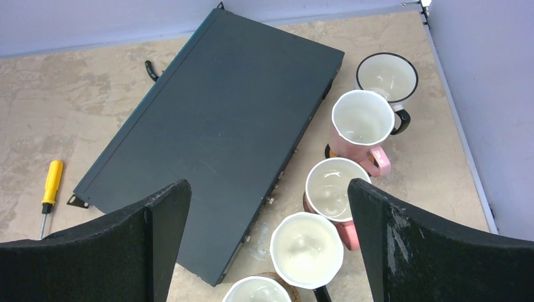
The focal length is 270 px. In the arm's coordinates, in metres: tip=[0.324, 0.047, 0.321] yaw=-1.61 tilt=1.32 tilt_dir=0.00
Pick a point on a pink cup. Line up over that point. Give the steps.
Pink cup: at (362, 125)
Spot straight below the gripper: (292, 234)
Gap right in the image ≈ 0.107 m
Gap up in the image ≈ 0.159 m
Image right, in the arm's axes = (cos(yaw), sin(yaw)) = (cos(-1.61), sin(-1.61)) = (-0.039, -0.999)
Image up, in the arm's axes = (-sin(yaw), cos(yaw)) = (0.999, -0.039)
Move = gap right × image right + gap up × image up = 0.107 × (-0.039, -0.999) + 0.159 × (0.999, -0.039) = (0.155, -0.113) m
New position = tip + move = (0.324, 0.047) + (0.155, -0.113) = (0.479, -0.066) m
Length of the move = √(0.155² + (-0.113)²) = 0.192 m
Lined up before the move (within 0.02 m)? 0.192 ≥ 0.02, so no
